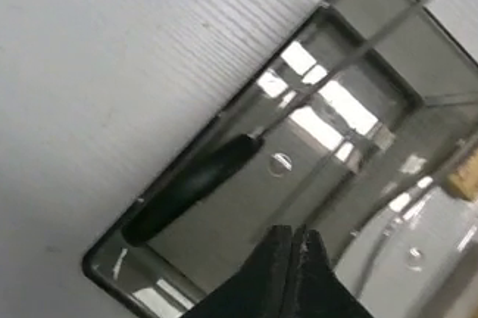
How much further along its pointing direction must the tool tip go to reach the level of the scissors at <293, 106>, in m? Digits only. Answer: 0.124
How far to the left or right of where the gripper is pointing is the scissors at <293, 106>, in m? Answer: 0.006 left
